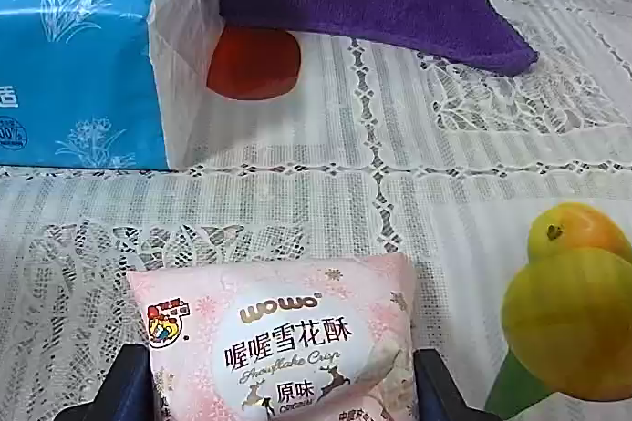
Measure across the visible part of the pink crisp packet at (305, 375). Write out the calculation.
Physical size ~ 4.9 cm
Edges: (155, 393), (411, 364)
Size in pixels = sqrt((411 - 155)**2 + (393 - 364)**2) = 258 px
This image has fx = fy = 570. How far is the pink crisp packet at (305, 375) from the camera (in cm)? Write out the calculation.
Distance = focal length * physical size / size in pixels = 570 * 4.9 / 258 = 10.8 cm
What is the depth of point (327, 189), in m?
0.162
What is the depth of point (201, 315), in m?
0.111
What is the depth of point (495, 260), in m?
0.145
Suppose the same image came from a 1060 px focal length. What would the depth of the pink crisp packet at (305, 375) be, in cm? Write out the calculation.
Distance = focal length * physical size / size in pixels = 1060 * 4.9 / 258 = 20.1 cm
